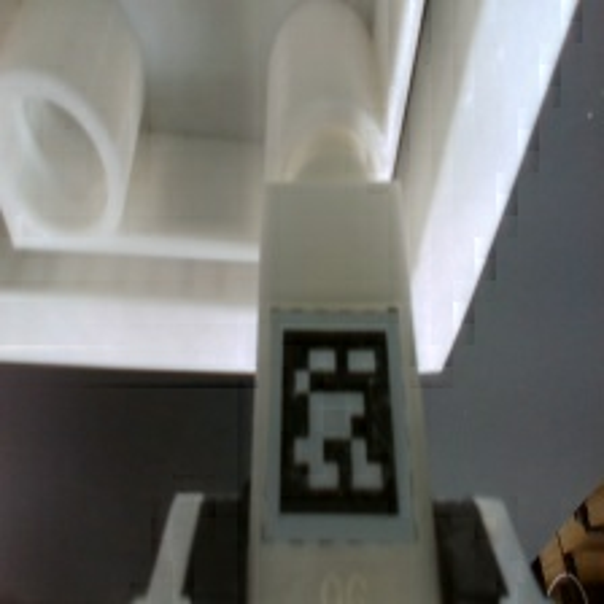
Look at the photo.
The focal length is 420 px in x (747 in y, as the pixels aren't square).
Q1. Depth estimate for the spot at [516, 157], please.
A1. I'd estimate 10.7 centimeters.

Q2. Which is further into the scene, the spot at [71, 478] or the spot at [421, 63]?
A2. The spot at [71, 478] is deeper.

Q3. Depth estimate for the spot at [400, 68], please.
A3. Roughly 10.5 centimeters from the viewpoint.

